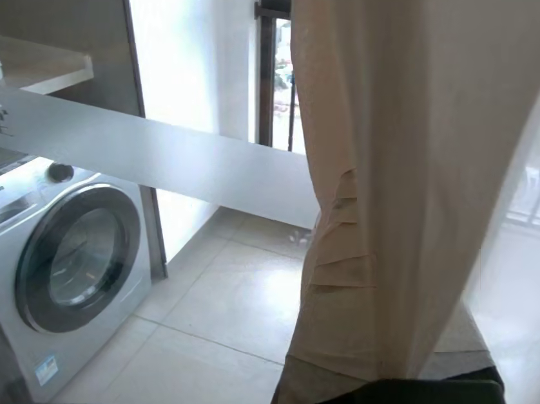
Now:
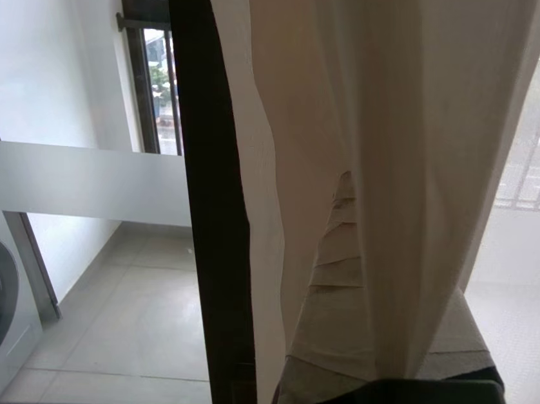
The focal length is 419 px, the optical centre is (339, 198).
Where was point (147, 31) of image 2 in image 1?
[278, 21]
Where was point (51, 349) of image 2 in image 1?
[155, 303]
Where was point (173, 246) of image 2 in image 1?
[269, 228]
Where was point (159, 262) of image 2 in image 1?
[256, 241]
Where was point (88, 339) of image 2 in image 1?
[187, 301]
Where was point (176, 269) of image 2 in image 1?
[271, 252]
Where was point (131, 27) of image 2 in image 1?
[266, 16]
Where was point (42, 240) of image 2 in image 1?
[162, 205]
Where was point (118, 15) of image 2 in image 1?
[256, 3]
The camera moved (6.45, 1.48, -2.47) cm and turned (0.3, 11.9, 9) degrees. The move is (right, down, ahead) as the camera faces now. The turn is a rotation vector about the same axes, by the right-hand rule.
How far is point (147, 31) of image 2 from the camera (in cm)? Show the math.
Same point in image 1: (278, 21)
Lens distortion: small
Without the rotation = (278, 21) rotated by (-0.3, -11.9, -9) degrees = (156, 32)
Parallax in x = 156 - 147 = 9 px, too small to triangulate
Depth by eye ≈ 180.0 cm
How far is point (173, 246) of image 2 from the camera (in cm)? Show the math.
Same point in image 1: (269, 228)
Lens distortion: small
Without the rotation = (269, 228) rotated by (-0.3, -11.9, -9) degrees = (181, 250)
Parallax in x = 181 - 173 = 8 px, too small to triangulate
Depth by eye ≈ 205.4 cm
